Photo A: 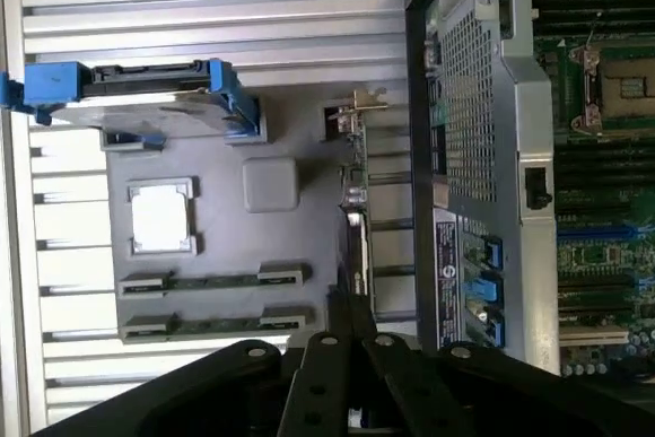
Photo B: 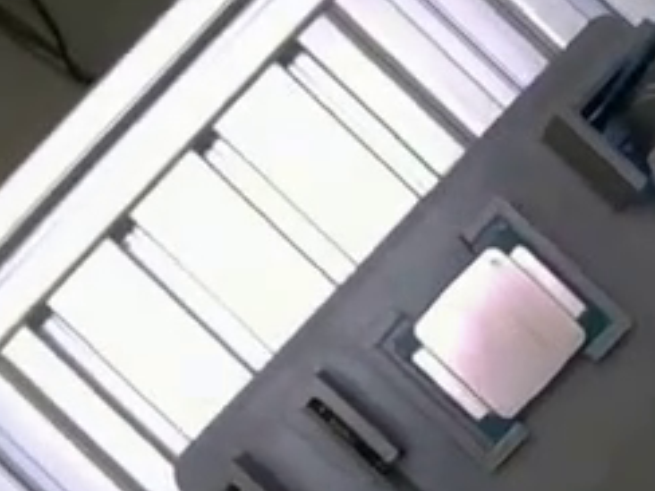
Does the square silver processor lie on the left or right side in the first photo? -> left
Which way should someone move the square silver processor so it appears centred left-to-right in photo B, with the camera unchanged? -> left
